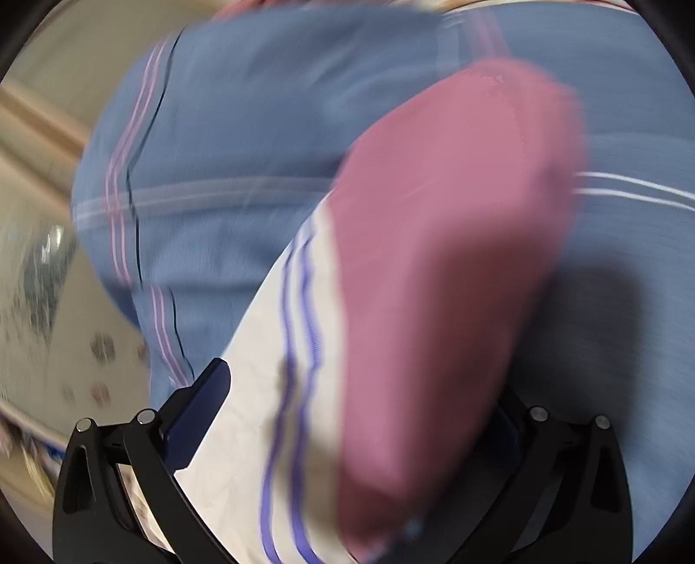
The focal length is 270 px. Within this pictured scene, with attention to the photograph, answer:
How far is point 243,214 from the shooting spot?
0.707ft

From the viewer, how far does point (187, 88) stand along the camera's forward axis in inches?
6.86

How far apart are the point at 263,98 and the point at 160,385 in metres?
0.512

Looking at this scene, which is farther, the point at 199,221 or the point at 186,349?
the point at 186,349

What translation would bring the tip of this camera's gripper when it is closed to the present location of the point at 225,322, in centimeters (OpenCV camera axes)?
(-12.2, 0.3, 12.4)

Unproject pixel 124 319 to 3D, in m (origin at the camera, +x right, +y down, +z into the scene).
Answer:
(-0.674, 0.111, 0.612)

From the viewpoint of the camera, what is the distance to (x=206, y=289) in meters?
0.257

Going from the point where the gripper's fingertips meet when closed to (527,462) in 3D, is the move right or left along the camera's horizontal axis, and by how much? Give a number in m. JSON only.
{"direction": "right", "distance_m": 0.045}

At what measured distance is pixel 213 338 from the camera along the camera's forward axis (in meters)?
0.265

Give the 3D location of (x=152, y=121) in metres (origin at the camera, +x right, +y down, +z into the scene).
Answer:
(-0.190, -0.162, 0.177)

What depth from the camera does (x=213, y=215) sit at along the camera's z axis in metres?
0.213

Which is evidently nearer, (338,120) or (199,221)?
(338,120)

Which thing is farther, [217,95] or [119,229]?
[119,229]

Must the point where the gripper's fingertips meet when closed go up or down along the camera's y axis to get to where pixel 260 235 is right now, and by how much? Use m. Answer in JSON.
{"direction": "up", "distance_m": 0.078}

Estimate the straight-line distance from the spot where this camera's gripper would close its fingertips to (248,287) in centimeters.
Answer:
14.5

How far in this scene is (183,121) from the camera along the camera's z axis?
0.182m

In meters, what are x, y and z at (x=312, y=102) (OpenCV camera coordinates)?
(-0.026, -0.156, 0.190)

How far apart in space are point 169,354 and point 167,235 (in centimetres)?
20.1

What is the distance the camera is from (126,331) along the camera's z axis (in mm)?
615

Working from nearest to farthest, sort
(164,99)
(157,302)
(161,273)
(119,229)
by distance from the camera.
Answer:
(164,99) → (119,229) → (161,273) → (157,302)

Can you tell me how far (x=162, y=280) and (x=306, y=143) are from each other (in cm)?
22.3

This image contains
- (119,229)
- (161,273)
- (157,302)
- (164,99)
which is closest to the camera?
(164,99)

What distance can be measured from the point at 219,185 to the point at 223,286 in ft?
0.328

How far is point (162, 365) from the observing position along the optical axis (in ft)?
1.378

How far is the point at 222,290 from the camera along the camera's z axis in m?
0.252

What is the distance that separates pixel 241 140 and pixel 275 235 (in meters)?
0.091

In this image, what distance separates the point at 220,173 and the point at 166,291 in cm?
16.3
